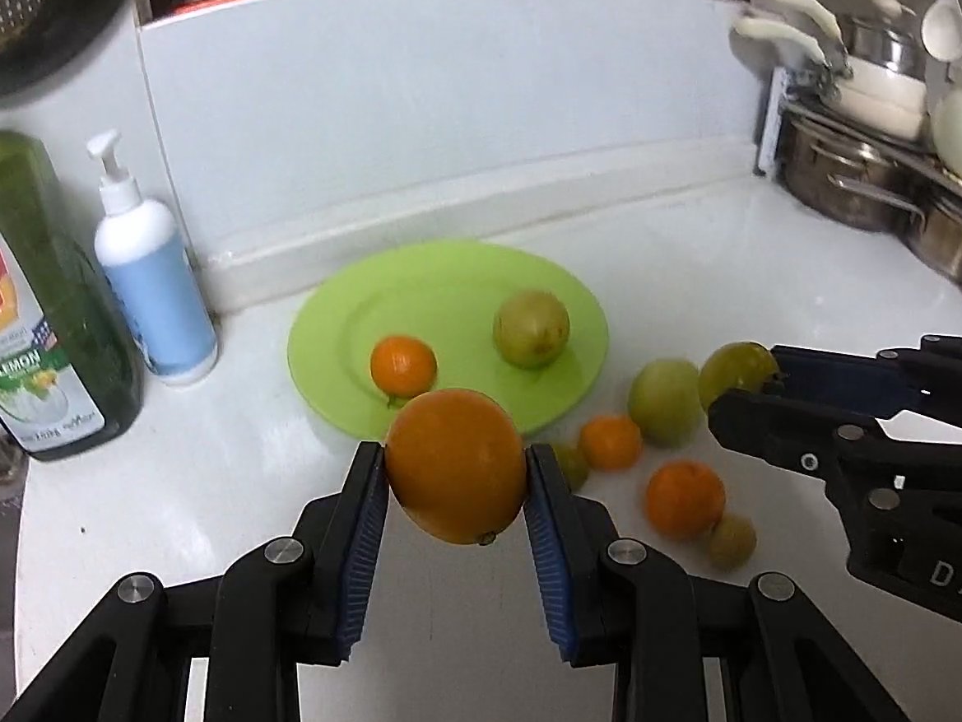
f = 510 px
Would a coin placed midway between the white pump bottle seen at x=156, y=296 and the green apple be on the left of the green apple in the photo? yes
Is the right half of the image free of the green apple? no
